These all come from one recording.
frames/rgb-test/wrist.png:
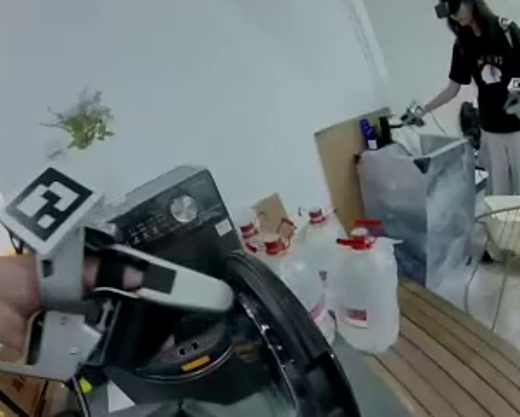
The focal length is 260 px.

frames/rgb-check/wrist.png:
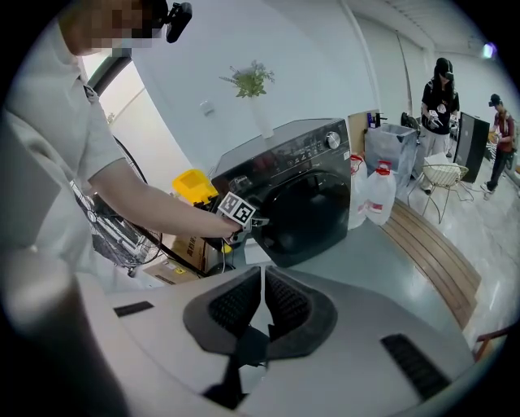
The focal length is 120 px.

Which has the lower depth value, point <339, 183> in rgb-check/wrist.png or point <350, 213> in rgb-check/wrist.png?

point <339, 183> in rgb-check/wrist.png

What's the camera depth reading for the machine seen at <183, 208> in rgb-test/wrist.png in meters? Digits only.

0.623

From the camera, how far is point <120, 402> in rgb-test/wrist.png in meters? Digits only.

0.880

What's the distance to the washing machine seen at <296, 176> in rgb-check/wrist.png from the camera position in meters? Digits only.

0.455

